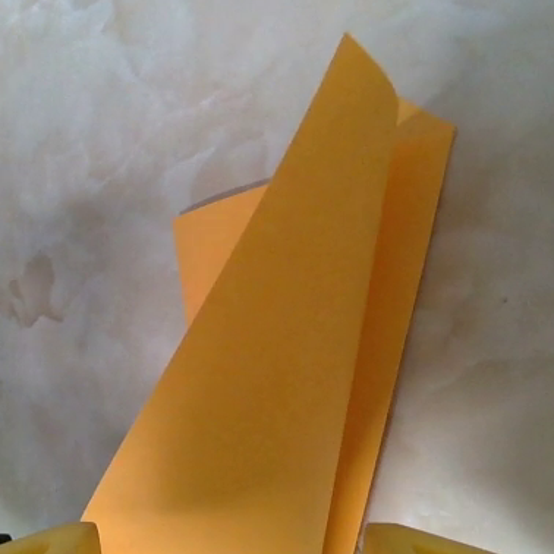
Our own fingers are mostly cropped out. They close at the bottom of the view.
Counting only the direction the gripper points, the bright orange paper sheet at (175, 510) is ahead of the jaw tips by 0.013m.
To line the gripper up with the bright orange paper sheet at (175, 510), it needs to move 0.010m to the left.
